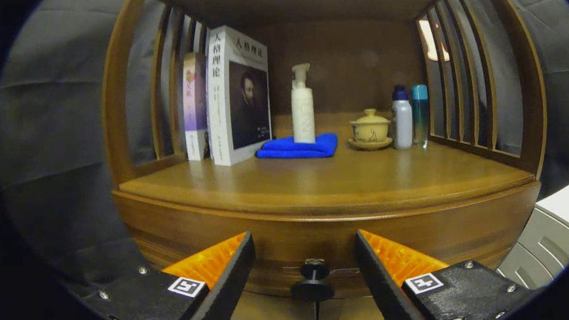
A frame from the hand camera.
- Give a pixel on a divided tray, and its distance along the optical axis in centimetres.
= Not found
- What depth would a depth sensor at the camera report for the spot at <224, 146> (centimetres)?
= 33.3
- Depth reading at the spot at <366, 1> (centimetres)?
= 31.2
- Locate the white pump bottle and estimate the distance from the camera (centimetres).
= <302, 104>, 39.6 centimetres
